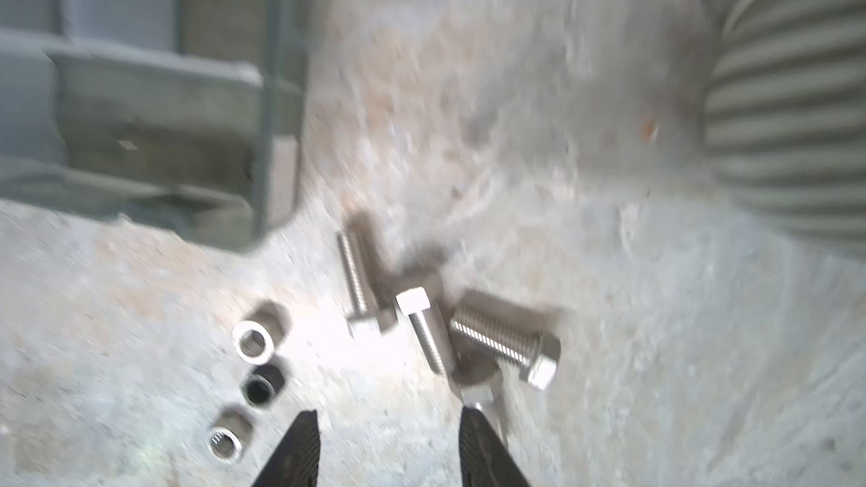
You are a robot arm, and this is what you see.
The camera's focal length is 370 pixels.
- How far should the fingers shift up or down, in the wrist frame, to be in line with the striped mug @ (812, 107)? No need to be exact. Tell me briefly.
- The striped mug @ (812, 107) is 0.07 m up.
- How much more forward travel do the fingers need to be level with the striped mug @ (812, 107)? No need to be exact. Tell me briefly.
- 0.04 m forward.
- Work out how far left or right the striped mug @ (812, 107) is from the claw. No need to be exact. Tell me briefly.
- Should be 0.12 m right.
